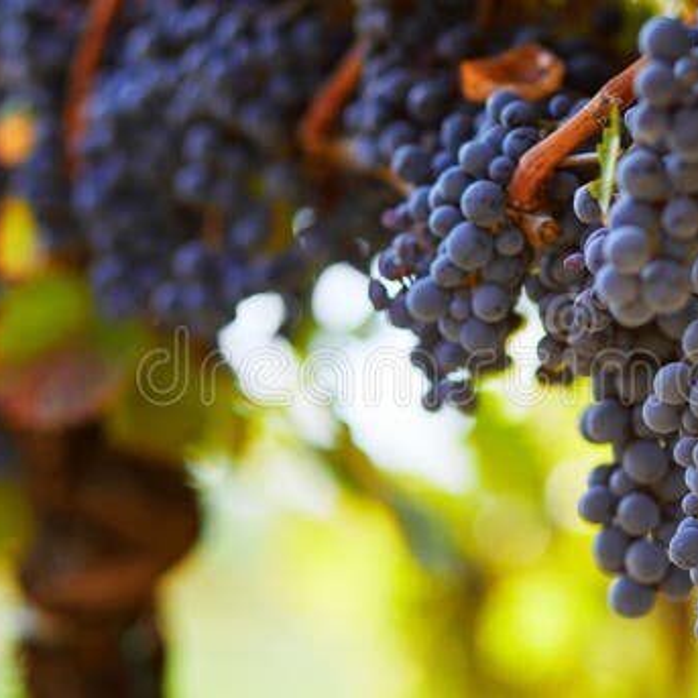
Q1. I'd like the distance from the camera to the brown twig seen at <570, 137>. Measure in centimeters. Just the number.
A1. 43.4

